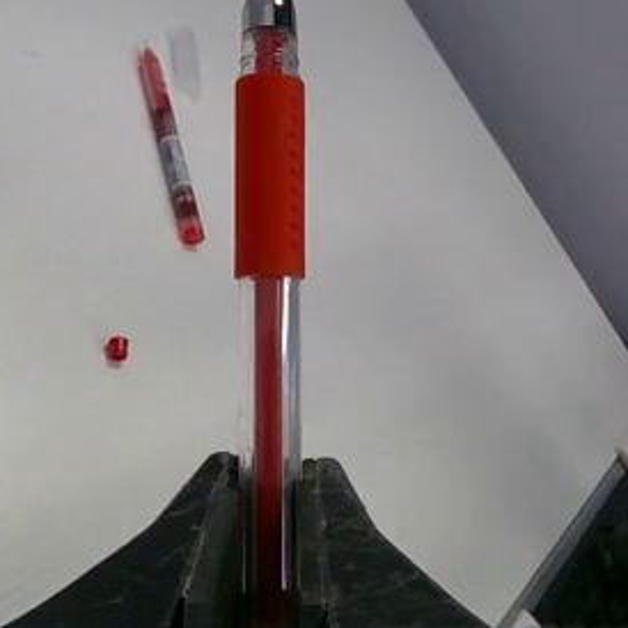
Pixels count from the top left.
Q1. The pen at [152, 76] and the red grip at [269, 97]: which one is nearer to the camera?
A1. The red grip is closer to the camera.

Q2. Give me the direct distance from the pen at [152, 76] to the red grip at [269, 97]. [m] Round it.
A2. Somewhere around 0.35 m.

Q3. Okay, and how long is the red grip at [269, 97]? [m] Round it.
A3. Maybe 0.03 m.

